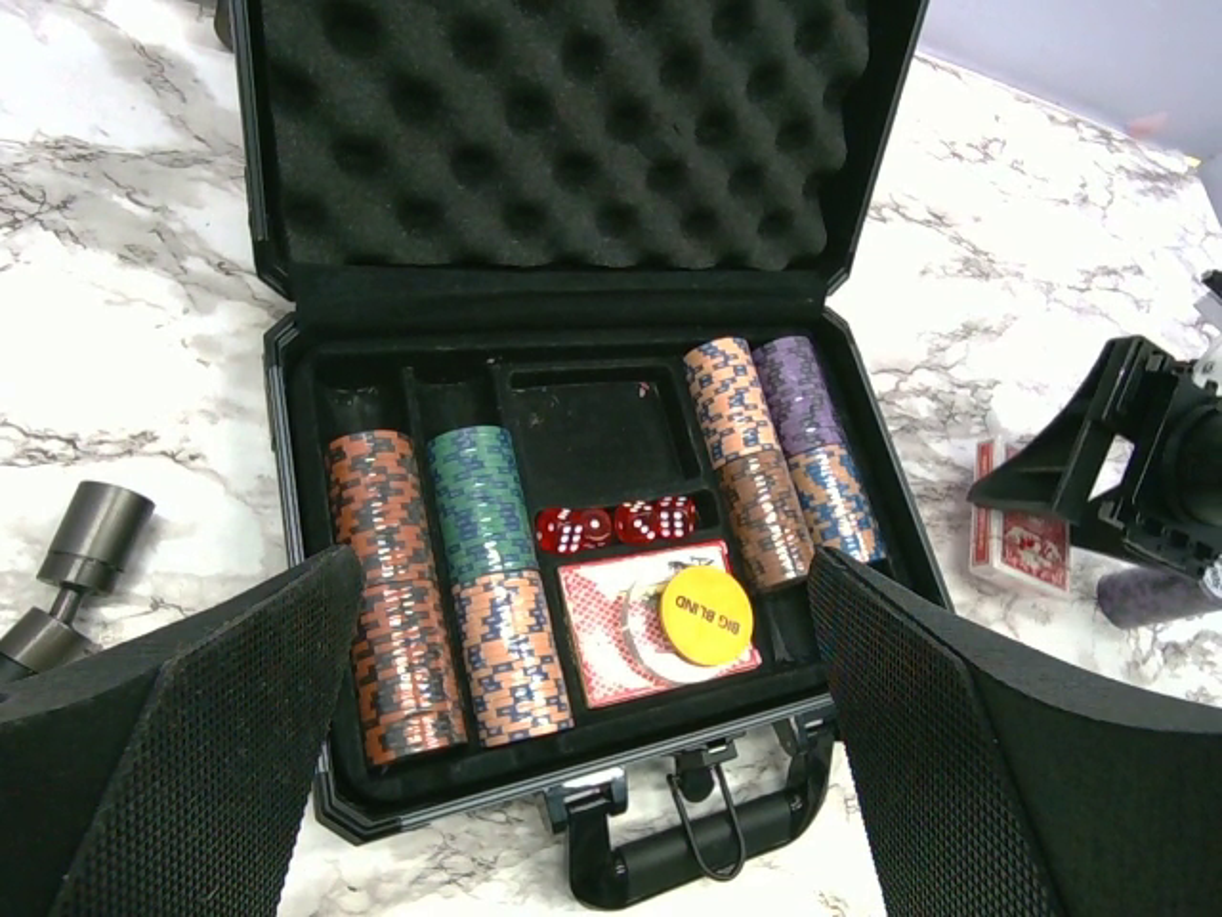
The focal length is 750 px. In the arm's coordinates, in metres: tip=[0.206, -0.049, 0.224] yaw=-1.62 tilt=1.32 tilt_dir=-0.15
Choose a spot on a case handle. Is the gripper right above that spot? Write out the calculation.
Case handle: at (608, 879)
Where the gripper would land: (443, 682)
Offset right in the picture ≈ 0.080 m
Offset up in the picture ≈ -0.073 m
Picture right, in the arm's axes = (cos(yaw), sin(yaw)) = (cos(-1.62), sin(-1.62)) = (-0.049, -0.999)
Picture up, in the arm's axes = (-sin(yaw), cos(yaw)) = (0.999, -0.049)
Move = offset right × picture right + offset up × picture up = 0.080 × (-0.049, -0.999) + (-0.073) × (0.999, -0.049) = (-0.077, -0.076) m
Target = tip + move = (0.206, -0.049) + (-0.077, -0.076) = (0.129, -0.125) m
Distance to move = √((-0.077)² + (-0.076)²) = 0.108 m
Lined up (within 0.02 m)? 0.108 ≥ 0.02, so no
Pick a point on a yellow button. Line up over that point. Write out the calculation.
Yellow button: at (707, 606)
Where the gripper would land: (443, 682)
Offset right in the picture ≈ 0.120 m
Offset up in the picture ≈ 0.042 m
Picture right, in the arm's axes = (cos(yaw), sin(yaw)) = (cos(-1.62), sin(-1.62)) = (-0.049, -0.999)
Picture up, in the arm's axes = (-sin(yaw), cos(yaw)) = (0.999, -0.049)
Move = offset right × picture right + offset up × picture up = 0.120 × (-0.049, -0.999) + 0.042 × (0.999, -0.049) = (0.036, -0.122) m
Target = tip + move = (0.206, -0.049) + (0.036, -0.122) = (0.242, -0.171) m
Distance to move = √(0.036² + (-0.122)²) = 0.127 m
Lined up before moving (within 0.02 m)? 0.127 ≥ 0.02, so no
